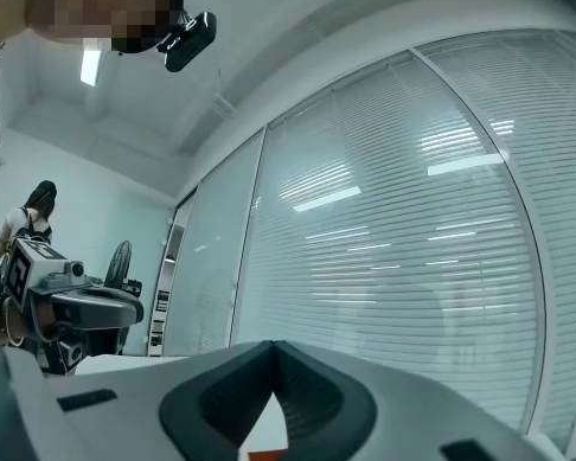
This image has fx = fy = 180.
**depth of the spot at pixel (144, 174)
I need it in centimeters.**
About 224.1 cm

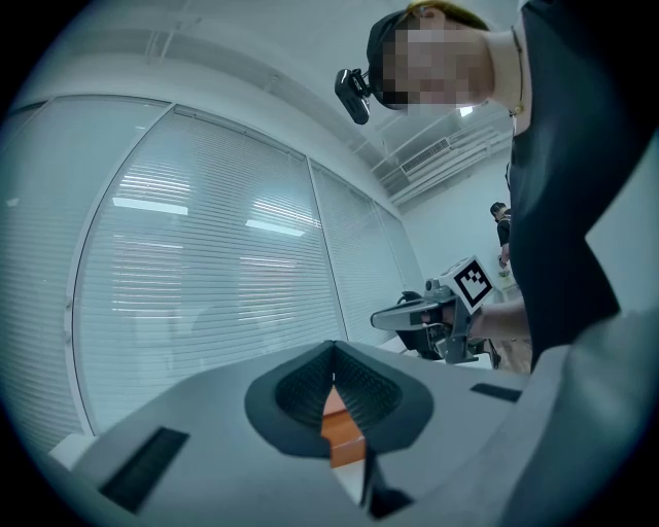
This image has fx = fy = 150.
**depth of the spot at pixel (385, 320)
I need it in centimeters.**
About 22.1 cm

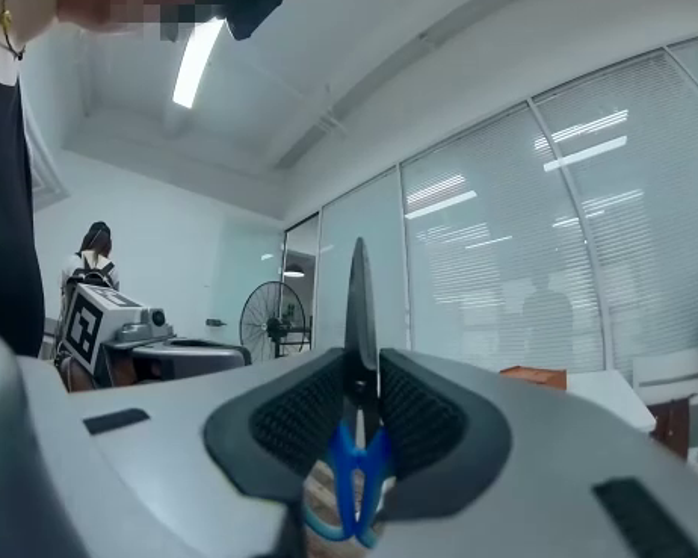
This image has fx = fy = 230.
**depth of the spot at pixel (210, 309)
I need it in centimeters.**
About 245.0 cm

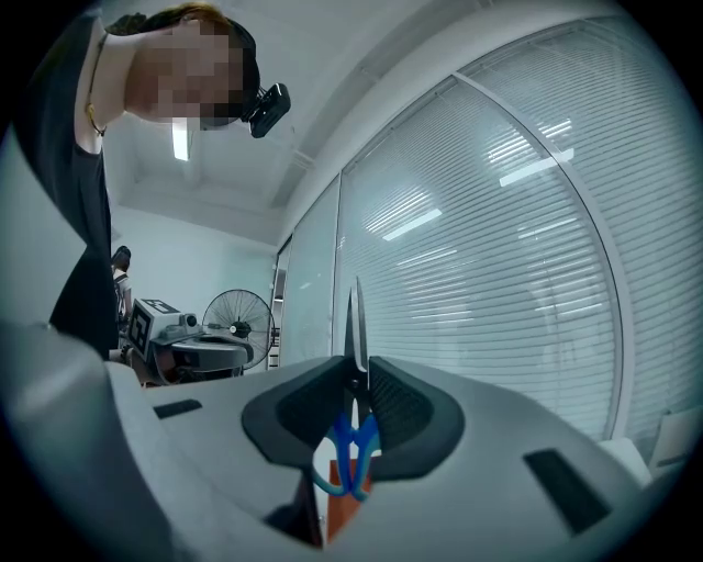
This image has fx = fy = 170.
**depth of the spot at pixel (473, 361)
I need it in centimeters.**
About 40.6 cm

